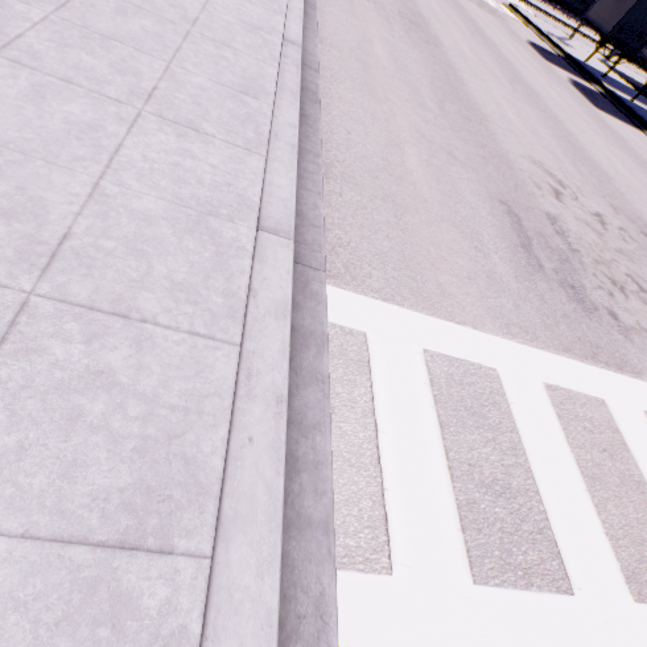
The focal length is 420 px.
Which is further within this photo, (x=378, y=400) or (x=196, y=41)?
(x=196, y=41)

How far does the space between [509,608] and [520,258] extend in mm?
4521

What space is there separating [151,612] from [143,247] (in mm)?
2193

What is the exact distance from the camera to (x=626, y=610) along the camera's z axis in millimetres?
3034

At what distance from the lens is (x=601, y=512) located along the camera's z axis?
3.54 meters

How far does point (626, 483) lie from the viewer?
390 cm

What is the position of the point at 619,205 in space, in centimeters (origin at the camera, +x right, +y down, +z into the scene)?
(646, -257, 980)

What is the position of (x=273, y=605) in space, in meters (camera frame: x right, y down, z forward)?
(-0.23, 1.28, 1.86)

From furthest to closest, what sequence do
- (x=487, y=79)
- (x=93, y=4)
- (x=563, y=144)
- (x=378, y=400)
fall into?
(x=487, y=79)
(x=563, y=144)
(x=93, y=4)
(x=378, y=400)

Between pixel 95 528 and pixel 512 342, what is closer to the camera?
pixel 95 528

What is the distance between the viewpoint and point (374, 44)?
10.1 meters

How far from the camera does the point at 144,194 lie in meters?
3.25

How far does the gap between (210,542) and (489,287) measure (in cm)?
429

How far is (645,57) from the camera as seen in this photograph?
1815 cm

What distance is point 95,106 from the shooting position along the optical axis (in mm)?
3713

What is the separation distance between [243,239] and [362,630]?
108 inches

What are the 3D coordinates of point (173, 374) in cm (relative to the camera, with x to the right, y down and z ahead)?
(-88, 30, 240)

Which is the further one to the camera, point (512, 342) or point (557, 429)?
point (512, 342)

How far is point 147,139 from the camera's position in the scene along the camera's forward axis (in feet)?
12.2

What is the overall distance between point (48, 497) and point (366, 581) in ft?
5.70

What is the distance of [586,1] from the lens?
21.2 meters

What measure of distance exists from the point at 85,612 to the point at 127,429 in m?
0.79

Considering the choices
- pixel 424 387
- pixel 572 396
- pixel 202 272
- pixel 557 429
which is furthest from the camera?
pixel 572 396
